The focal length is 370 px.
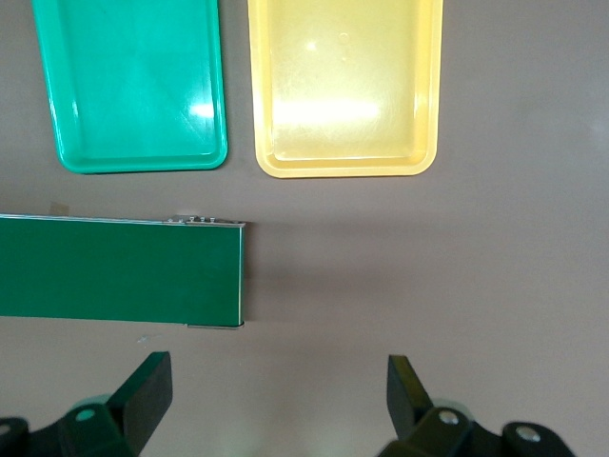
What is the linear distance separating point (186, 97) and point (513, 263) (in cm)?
57.4

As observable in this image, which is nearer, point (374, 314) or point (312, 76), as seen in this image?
point (312, 76)

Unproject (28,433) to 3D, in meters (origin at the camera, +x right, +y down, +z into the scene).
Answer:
(-0.081, 0.059, 0.106)

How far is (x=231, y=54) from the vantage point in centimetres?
53.2

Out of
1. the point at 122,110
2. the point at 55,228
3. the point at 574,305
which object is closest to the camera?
the point at 55,228

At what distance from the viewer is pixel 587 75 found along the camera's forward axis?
537 millimetres

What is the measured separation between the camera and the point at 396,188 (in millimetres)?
570

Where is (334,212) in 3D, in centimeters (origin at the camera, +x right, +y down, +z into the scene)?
(4.3, -2.7, 57.8)

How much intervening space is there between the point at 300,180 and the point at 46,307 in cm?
42.0

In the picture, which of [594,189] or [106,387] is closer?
[594,189]

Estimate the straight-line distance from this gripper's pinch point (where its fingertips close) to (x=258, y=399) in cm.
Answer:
54.2

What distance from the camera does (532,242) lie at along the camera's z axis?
587 mm

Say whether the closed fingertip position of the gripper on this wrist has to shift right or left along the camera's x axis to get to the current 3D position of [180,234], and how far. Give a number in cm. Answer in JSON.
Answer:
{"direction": "left", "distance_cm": 16.7}

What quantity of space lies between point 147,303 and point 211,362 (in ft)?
0.552

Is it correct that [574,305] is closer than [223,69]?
No

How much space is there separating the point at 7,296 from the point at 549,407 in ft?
2.959

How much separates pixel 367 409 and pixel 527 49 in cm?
63.0

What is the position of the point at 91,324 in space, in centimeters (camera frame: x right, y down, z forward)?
(-36.4, 15.9, 61.7)

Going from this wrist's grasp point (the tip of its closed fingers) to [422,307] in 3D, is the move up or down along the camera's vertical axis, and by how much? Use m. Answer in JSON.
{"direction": "down", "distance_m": 0.068}

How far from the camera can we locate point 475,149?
0.558m

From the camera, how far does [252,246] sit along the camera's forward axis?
589 mm

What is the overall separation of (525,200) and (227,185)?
0.466 meters

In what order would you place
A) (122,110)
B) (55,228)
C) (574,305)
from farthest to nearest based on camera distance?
(574,305) > (122,110) > (55,228)

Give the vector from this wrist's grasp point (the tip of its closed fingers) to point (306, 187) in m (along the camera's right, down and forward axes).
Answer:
(0.011, -0.126, 0.406)

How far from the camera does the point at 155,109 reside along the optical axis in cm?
54.8

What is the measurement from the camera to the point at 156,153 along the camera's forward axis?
56.1cm

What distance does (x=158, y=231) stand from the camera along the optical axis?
516 millimetres
